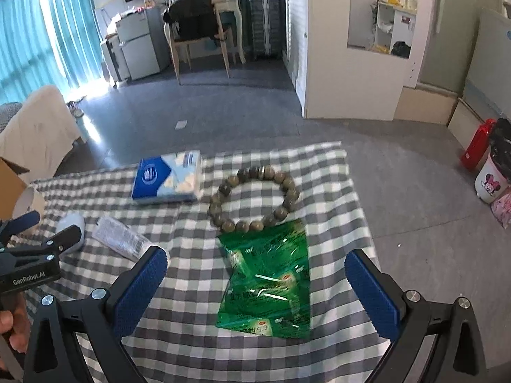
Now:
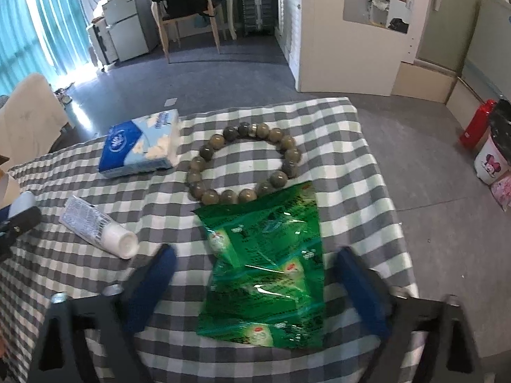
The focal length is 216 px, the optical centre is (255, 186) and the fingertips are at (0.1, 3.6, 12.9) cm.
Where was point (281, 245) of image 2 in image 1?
[280, 262]
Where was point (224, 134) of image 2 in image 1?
[238, 175]
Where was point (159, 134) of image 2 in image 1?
[186, 172]
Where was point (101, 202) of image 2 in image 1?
[134, 224]
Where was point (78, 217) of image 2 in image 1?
[112, 235]
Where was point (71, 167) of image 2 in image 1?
[101, 190]
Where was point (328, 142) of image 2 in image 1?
[320, 183]
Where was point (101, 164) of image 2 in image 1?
[134, 192]
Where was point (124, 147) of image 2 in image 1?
[156, 180]
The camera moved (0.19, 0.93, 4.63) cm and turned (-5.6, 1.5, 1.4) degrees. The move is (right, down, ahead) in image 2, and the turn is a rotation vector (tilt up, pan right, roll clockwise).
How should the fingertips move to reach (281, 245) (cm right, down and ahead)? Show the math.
Same point in image 1: (280, 262)
Lens distortion: small
Without the rotation = (280, 262) rotated by (5.6, -1.5, -1.4) degrees = (275, 238)
Disparity in y = 238 - 245 = -7 px, too small to triangulate
Depth ≈ 10.4 cm
Right of the camera = (x - centre x) × depth / focal length = (281 - 255) × 10.4 / 216 = 1.3 cm
Down from the camera = (y - centre y) × depth / focal length = (245 - 186) × 10.4 / 216 = 2.8 cm
From the fingertips = (right, down, depth) - fingertips = (1.3, 2.8, 10.4) - (0.1, 3.6, 12.9) = (1.2, -0.8, -2.5) cm
Between the fingers? maybe
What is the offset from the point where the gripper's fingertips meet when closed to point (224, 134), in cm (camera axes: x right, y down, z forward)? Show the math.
Same point in image 1: (238, 175)
Lens distortion: small
Without the rotation = (238, 175) rotated by (5.6, -1.5, -1.4) degrees = (232, 154)
Disparity in y = 154 - 134 = 20 px
Pixels from centre = 154 - 186 = -32 px
Depth = (focal length × move down - pixels from centre × move ahead) / disparity = (216 × 0.93 - (-32) × 4.63) / 20 = (200.88 - (-148.16)) / 20 = 349.04 / 20 = 17.5 cm
Right of the camera ≈ -2.6 cm
Down from the camera ≈ -4.3 cm
From the fingertips = (right, down, depth) - fingertips = (-2.6, -4.3, 17.5) - (0.1, 3.6, 12.9) = (-2.7, -7.9, 4.6) cm
Between the fingers? no
